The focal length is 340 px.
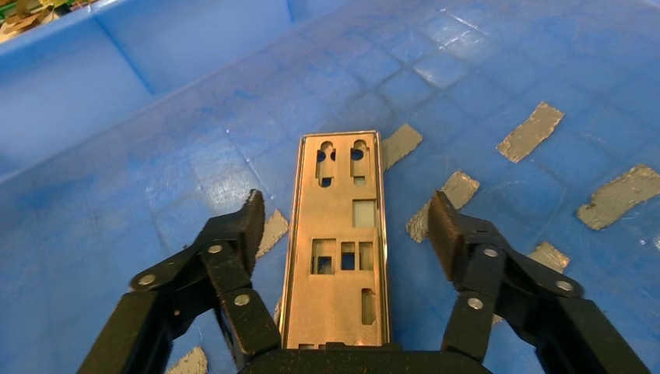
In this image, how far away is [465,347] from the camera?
0.079 metres

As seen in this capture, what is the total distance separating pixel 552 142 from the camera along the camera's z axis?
0.670 feet

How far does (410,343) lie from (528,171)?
0.120 m

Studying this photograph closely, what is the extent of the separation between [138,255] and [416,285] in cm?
17.1

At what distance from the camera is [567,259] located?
16.6cm

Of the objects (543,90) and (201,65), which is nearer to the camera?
(543,90)

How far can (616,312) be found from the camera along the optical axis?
151 millimetres

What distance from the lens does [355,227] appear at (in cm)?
19.1

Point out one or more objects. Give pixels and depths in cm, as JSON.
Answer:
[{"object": "blue tray", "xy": [117, 118], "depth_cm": 28.6}, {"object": "metal plate", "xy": [340, 241], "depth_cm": 18.8}]

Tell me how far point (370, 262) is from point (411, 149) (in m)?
0.083

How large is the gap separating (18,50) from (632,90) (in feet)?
1.321

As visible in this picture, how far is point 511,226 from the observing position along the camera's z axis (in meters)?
0.181

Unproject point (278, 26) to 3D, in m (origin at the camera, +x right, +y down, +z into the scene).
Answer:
(-0.047, -0.148, 0.301)

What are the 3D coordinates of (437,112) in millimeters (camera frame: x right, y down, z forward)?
(74, -55, 235)

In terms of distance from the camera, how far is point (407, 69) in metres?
0.263

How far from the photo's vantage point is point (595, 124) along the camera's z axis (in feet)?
0.675

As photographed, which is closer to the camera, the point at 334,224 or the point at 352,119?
the point at 334,224

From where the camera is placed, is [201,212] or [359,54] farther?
[359,54]
